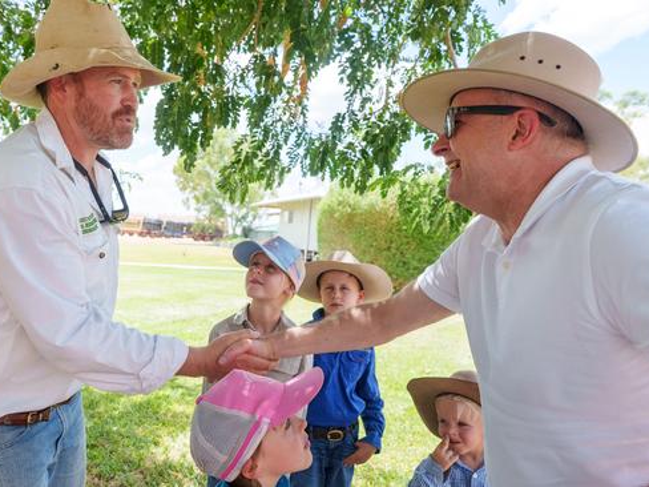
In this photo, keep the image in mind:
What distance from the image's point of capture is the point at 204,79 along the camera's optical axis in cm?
438

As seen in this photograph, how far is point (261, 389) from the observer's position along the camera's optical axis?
2.26 metres

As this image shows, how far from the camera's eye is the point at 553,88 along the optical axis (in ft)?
6.21

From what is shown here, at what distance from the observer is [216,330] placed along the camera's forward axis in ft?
11.8

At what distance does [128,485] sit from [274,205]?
3799 centimetres

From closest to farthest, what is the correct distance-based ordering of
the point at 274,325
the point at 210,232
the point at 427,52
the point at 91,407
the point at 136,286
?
1. the point at 274,325
2. the point at 427,52
3. the point at 91,407
4. the point at 136,286
5. the point at 210,232

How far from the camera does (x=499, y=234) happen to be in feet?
6.90

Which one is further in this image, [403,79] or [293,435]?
[403,79]

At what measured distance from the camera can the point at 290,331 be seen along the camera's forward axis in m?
2.97

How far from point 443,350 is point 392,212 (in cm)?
968

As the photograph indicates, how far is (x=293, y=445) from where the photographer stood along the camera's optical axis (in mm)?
2386

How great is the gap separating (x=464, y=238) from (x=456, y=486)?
53.4 inches

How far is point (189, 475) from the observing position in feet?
15.3

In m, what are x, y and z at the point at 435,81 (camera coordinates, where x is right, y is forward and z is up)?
(0.44, 2.25, 0.63)

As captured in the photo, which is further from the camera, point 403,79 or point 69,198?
point 403,79

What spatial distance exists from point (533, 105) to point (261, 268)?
6.98 feet

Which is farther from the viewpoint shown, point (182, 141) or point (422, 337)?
point (422, 337)

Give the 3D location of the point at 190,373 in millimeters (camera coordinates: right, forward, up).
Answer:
(-560, 2365, -543)

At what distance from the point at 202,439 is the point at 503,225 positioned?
4.64 feet

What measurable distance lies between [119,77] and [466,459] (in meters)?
2.50

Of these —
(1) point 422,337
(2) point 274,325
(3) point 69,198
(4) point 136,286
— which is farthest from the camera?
(4) point 136,286

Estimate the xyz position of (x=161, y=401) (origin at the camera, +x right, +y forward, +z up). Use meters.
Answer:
(-1.96, 6.77, -1.89)

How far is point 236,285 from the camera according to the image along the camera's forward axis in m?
22.6
